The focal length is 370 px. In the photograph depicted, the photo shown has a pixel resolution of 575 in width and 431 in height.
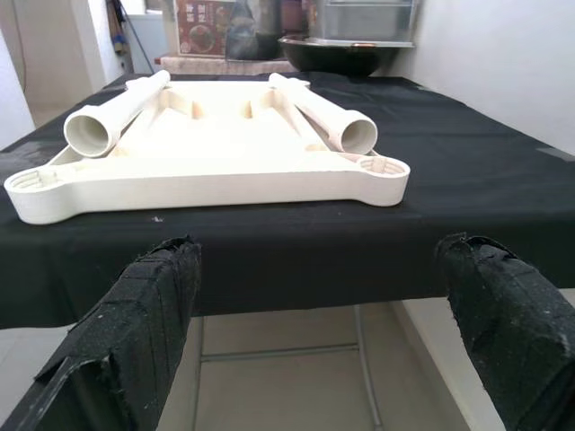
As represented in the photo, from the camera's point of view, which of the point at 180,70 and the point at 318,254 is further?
the point at 180,70

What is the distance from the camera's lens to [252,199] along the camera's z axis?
379 mm

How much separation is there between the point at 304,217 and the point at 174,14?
1.29 metres

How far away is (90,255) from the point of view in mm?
342

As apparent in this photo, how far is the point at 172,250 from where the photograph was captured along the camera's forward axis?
3.49 inches

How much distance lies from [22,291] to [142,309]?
0.37 metres

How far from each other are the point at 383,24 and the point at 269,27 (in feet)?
1.65

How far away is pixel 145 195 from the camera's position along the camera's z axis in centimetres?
36.0

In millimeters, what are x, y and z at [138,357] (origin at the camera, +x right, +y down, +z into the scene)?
(-27, 27, 66)

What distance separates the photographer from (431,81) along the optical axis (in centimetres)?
98.3

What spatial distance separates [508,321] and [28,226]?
0.40 meters

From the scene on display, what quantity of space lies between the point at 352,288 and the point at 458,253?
0.29 metres

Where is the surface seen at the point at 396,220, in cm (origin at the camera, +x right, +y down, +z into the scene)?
(10.8, 0.8, 36.2)

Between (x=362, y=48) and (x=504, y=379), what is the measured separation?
108.7 centimetres

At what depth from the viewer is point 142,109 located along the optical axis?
529 mm

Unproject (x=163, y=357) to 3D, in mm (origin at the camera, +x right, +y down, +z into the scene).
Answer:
(-26, 31, 77)

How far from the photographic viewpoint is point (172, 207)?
1.230 ft

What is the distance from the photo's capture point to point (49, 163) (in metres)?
0.37

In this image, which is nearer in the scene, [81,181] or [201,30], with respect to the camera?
[81,181]

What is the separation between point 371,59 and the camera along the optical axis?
1076mm

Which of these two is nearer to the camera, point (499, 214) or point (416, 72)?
point (499, 214)

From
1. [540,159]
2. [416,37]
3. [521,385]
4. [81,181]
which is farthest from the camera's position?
[416,37]

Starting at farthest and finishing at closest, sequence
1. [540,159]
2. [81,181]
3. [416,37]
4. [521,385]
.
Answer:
1. [416,37]
2. [540,159]
3. [81,181]
4. [521,385]
